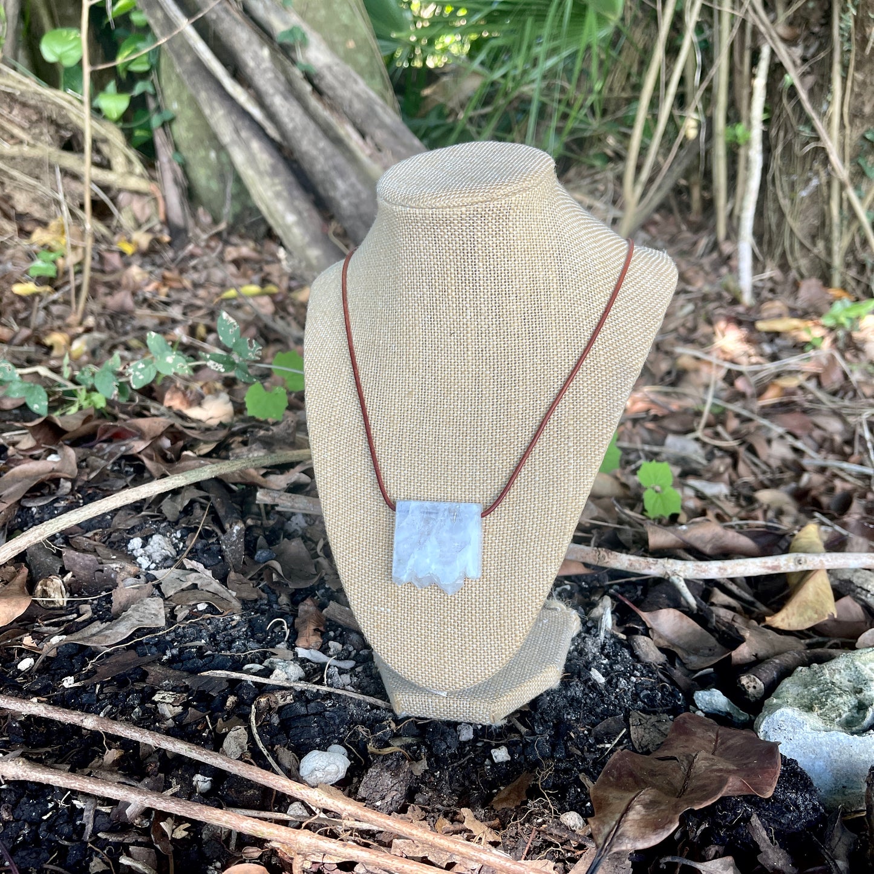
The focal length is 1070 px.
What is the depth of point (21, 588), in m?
0.505
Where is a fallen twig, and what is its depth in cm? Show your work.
Location: (296, 686)
Opposite edges: (201, 672), (390, 705)
Span in the image = √((390 − 201)² + (705 − 672)²) = 192 px
Physical span ≈ 8.5 cm
Distance = focal length × physical span ÷ span in the image = 1070 × 8.5 ÷ 192 = 47.4 cm
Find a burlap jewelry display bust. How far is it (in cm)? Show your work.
Location: (470, 409)
Opposite edges: (444, 715), (496, 147)
Span in the image = √((496 − 444)² + (715 − 147)²) = 570 px
Physical span ≈ 24.7 cm
Distance = focal length × physical span ÷ span in the image = 1070 × 24.7 ÷ 570 = 46.4 cm
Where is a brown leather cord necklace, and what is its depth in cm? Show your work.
Location: (457, 512)
Opposite edges: (402, 580), (630, 239)
Span in the image = √((630 − 402)² + (580 − 239)²) = 410 px
Physical span ≈ 17.1 cm
Distance = focal length × physical span ÷ span in the image = 1070 × 17.1 ÷ 410 = 44.6 cm
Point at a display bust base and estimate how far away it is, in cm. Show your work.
Location: (501, 684)
Opposite edges: (400, 714), (577, 630)
Span in the image = √((577 − 400)² + (714 − 630)²) = 196 px
Physical span ≈ 8.5 cm
Distance = focal length × physical span ÷ span in the image = 1070 × 8.5 ÷ 196 = 46.4 cm
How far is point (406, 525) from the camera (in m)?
0.449
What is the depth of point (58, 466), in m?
0.570
